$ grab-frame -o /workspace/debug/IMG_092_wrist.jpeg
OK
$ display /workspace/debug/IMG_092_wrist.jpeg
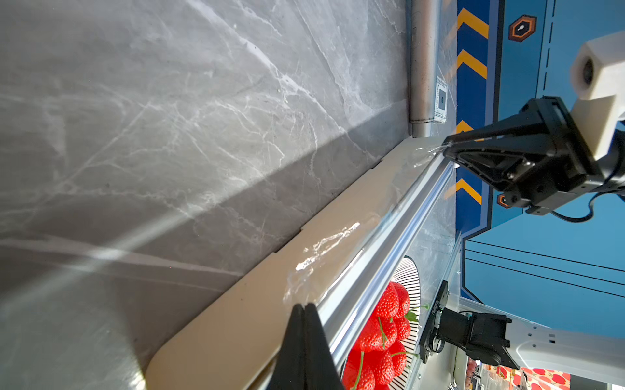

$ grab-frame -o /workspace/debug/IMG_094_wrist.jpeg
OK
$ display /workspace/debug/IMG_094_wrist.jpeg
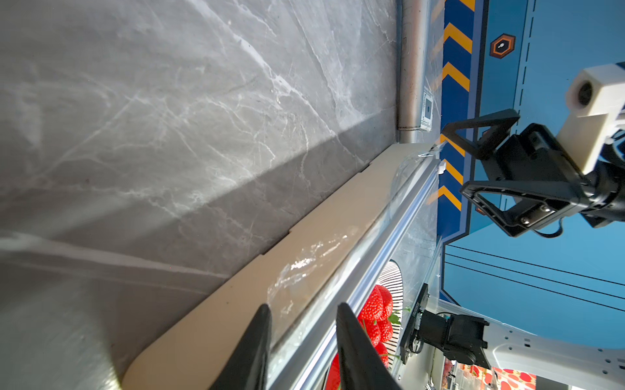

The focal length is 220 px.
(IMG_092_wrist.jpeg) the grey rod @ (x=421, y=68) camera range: 0.295m.
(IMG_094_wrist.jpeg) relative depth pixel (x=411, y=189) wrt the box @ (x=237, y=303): 0.103m.
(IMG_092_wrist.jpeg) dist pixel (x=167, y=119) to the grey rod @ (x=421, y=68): 0.318m.
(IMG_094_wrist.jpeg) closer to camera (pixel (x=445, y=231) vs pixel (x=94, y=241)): Pixel (x=94, y=241).
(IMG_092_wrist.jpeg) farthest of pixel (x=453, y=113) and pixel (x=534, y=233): Pixel (x=534, y=233).
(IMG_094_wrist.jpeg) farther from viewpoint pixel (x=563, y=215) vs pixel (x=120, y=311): Pixel (x=563, y=215).
